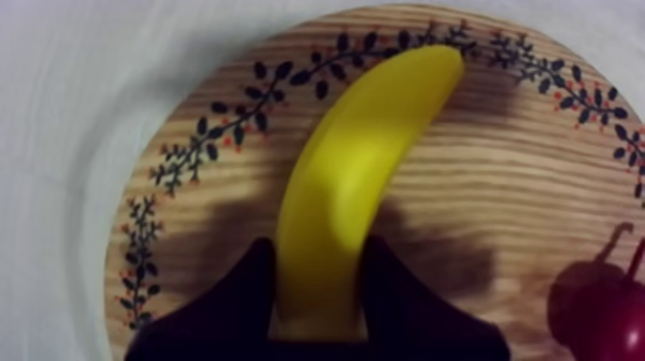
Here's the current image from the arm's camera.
Q: Tell me how far it is between point (279, 125) and point (557, 299). (in m) Leave out the unit.
A: 0.148
Q: Point to the wooden board, then give the depth in m.
A: (481, 222), 0.149 meters
Q: Depth to point (522, 255), please. (in m) Leave out the unit.
A: 0.148
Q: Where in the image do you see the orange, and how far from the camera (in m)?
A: not in the image
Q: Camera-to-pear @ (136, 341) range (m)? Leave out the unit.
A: not found
